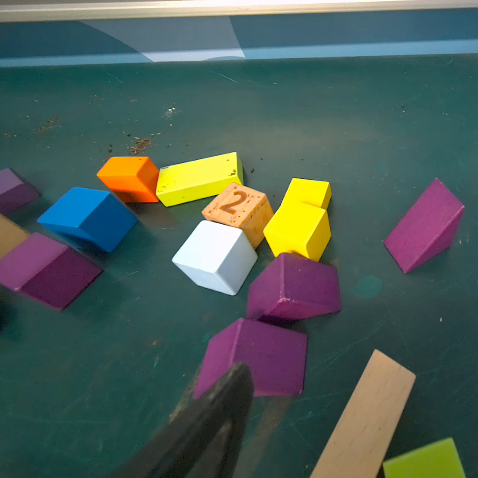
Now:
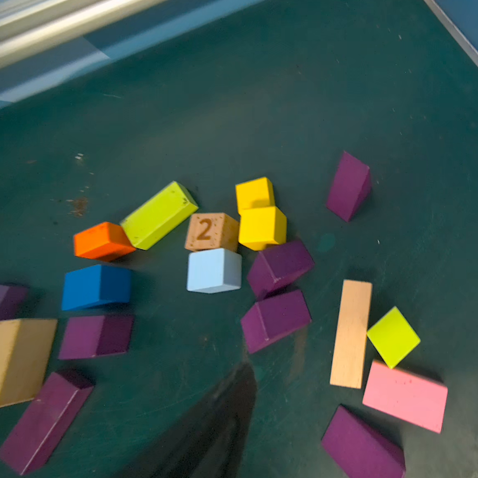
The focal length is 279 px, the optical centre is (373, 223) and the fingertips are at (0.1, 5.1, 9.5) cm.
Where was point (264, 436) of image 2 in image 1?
out of view
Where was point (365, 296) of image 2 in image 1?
[399, 395]
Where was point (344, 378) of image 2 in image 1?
out of view
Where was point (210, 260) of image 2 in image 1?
[219, 237]
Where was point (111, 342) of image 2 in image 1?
[52, 286]
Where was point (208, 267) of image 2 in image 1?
[211, 243]
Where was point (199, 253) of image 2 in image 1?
[212, 224]
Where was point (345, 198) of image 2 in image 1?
[413, 238]
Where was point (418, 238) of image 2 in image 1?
out of view
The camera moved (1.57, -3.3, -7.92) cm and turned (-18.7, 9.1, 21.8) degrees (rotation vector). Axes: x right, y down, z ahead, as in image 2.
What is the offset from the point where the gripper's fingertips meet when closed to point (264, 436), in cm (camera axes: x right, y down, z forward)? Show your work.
Match in image 1: out of view, so can't triangulate
Depth ≈ 22.0 cm
Right of the camera ≈ -8.6 cm
Down from the camera ≈ 15.7 cm
From the fingertips = (right, down, depth) − fingertips = (-8.6, 15.7, 22.0) − (0.1, 5.1, 9.5) = (-8.7, 10.6, 12.5) cm
If I closed now, would that point be between the fingertips? no
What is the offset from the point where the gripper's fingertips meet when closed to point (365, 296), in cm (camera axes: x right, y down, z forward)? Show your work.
Match in image 1: (399, 395)
Lens distortion: small, but non-square pixels can throw off triangulation
Depth ≈ 23.5 cm
Right of the camera ≈ -0.6 cm
Down from the camera ≈ 5.7 cm
From the fingertips = (right, down, depth) − fingertips = (-0.6, 5.7, 23.5) − (0.1, 5.1, 9.5) = (-0.7, 0.6, 14.0) cm
If I closed now, would that point be between the fingertips? no
